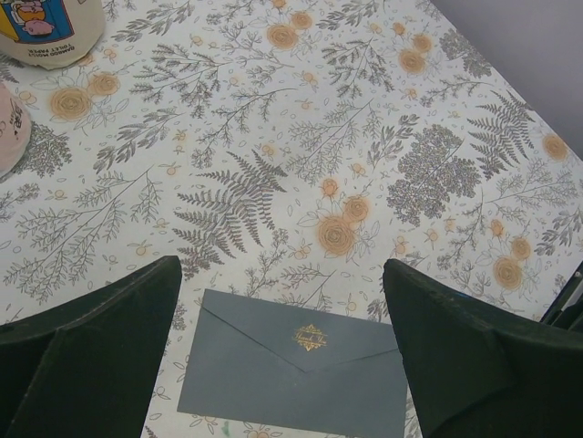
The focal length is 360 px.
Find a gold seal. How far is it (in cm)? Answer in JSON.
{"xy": [310, 337], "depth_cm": 35.4}
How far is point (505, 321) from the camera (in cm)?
8.2
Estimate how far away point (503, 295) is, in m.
0.417
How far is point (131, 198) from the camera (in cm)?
35.7
